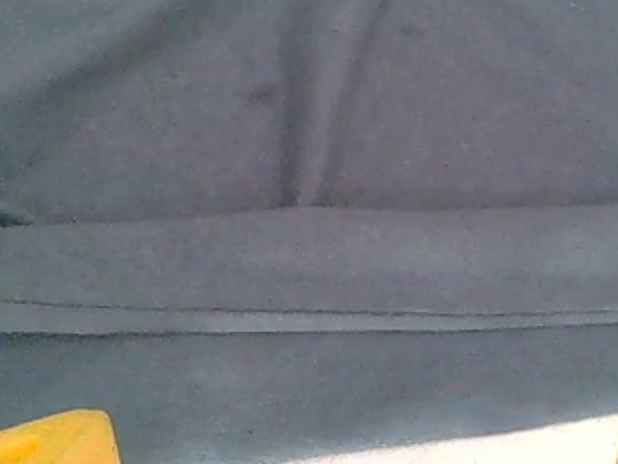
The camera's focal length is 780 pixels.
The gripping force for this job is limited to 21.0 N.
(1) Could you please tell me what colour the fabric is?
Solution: The fabric is grey with a slightly bluish tint.
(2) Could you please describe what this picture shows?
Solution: The picture is a close view of plain fabric with folds and a stitched, hem-like band, with part of a yellow object at the lower left and a pale surface at the lower right.
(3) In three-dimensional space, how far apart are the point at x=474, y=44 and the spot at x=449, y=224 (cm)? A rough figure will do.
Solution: Just about 8 centimeters.
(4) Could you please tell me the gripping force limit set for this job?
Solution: The gripping force limit is 21.0 N.
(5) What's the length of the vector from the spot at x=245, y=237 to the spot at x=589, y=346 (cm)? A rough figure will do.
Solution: Close to 13 centimeters.
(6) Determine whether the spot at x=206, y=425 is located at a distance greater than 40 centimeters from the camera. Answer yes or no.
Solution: No
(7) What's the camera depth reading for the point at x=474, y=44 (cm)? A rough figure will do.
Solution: Estimated at 29 centimeters.
